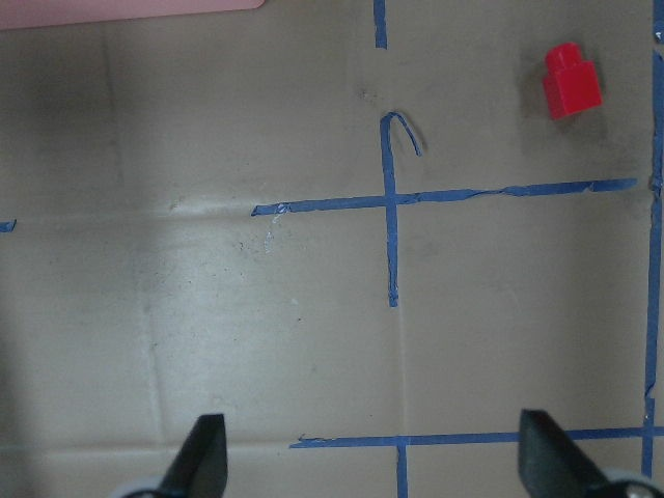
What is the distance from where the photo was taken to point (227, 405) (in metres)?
0.491

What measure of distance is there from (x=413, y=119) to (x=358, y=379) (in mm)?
254

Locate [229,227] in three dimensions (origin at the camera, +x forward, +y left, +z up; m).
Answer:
(0.462, 0.100, 0.020)

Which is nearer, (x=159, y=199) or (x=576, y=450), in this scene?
(x=576, y=450)

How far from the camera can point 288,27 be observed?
43.0 cm

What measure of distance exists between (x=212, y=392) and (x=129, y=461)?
0.402 ft

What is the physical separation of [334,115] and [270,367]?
25.2cm

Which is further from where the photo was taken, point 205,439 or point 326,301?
point 326,301

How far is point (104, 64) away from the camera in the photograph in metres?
0.446

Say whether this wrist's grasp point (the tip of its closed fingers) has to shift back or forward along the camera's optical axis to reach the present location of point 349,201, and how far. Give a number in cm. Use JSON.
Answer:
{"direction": "forward", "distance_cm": 29.1}

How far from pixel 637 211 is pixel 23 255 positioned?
588mm

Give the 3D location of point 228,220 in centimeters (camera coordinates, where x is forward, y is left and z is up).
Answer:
(46.1, 10.1, 2.7)

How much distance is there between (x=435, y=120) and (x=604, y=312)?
240mm

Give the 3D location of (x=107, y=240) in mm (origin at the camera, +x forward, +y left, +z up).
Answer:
(472, 222, 9)

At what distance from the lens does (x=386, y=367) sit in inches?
18.67

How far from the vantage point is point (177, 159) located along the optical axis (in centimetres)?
45.5

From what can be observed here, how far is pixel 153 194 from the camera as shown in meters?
0.462

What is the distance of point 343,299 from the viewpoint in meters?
0.466

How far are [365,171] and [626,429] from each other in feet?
1.169

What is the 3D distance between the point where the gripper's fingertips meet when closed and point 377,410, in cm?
33.9

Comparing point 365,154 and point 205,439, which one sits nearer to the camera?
point 205,439

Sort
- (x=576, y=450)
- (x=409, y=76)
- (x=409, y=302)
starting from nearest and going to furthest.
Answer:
(x=576, y=450) → (x=409, y=76) → (x=409, y=302)

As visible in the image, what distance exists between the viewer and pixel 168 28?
17.21 inches

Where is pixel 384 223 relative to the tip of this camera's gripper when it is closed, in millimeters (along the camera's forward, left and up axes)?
(292, -35, 82)

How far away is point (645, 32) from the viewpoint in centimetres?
41.3

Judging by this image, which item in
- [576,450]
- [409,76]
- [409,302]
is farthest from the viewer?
[409,302]

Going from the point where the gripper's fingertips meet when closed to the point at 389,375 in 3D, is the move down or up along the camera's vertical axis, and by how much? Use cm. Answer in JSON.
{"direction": "down", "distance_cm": 6.6}
